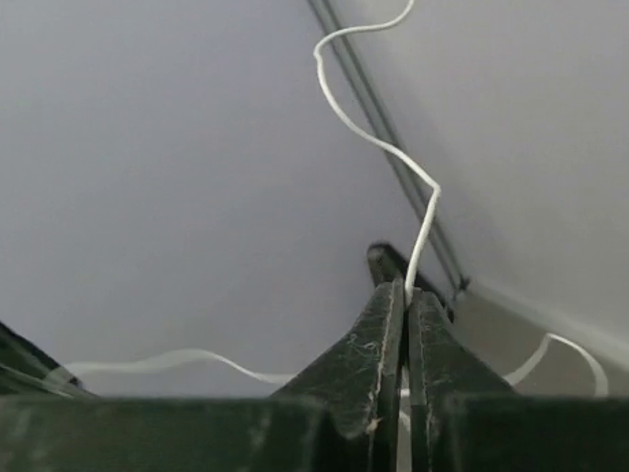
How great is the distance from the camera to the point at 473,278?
1.069 metres

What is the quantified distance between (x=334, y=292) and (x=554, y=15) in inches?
23.84

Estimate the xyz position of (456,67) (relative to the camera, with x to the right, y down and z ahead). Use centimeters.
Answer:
(17.6, -21.0, 71.7)

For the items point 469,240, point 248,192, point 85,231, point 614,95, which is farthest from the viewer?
point 469,240

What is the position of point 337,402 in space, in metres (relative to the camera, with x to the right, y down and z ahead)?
(0.003, 0.022, 0.078)

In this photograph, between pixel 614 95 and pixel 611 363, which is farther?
pixel 611 363

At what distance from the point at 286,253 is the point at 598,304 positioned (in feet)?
1.575

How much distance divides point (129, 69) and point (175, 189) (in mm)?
169

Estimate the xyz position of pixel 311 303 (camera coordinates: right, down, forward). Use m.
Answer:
(-0.002, 0.112, 1.005)

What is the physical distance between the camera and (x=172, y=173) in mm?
867

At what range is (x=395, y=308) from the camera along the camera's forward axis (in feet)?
0.402

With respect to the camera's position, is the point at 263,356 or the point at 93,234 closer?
the point at 93,234

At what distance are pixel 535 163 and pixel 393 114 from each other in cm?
30.0

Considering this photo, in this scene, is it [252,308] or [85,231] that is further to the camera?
[252,308]

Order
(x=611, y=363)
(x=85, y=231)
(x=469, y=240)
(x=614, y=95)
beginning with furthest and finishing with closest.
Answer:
(x=469, y=240) > (x=85, y=231) > (x=611, y=363) > (x=614, y=95)

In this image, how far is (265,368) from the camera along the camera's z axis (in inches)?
39.40

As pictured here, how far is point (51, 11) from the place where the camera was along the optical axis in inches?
30.17

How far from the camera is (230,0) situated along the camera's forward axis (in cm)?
84.0

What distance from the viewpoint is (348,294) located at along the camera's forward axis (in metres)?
1.029

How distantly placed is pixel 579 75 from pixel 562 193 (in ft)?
0.577

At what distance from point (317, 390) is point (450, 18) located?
0.667 metres

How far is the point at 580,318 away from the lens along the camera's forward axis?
2.700 ft

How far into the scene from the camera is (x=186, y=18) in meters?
0.824
